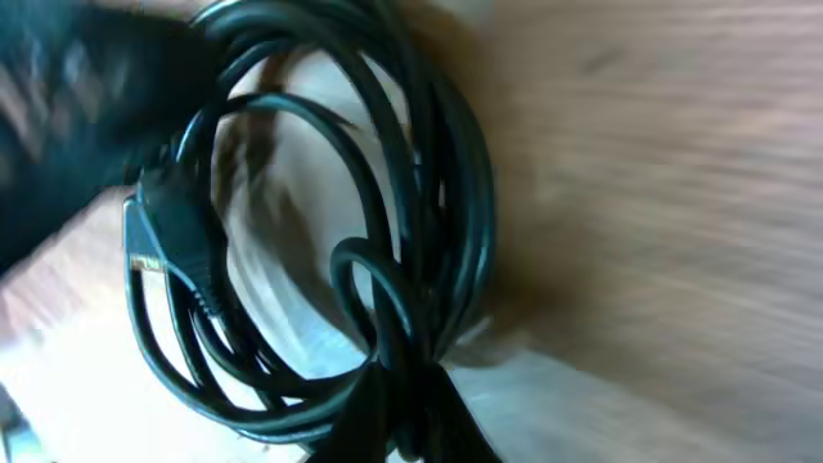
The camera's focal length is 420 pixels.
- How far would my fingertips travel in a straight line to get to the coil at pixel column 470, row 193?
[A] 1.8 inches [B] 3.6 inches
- [A] 1.8 inches
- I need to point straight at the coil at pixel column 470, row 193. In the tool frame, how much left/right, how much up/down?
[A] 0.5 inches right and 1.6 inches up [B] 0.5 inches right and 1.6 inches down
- [A] 0.5 inches right and 1.6 inches up
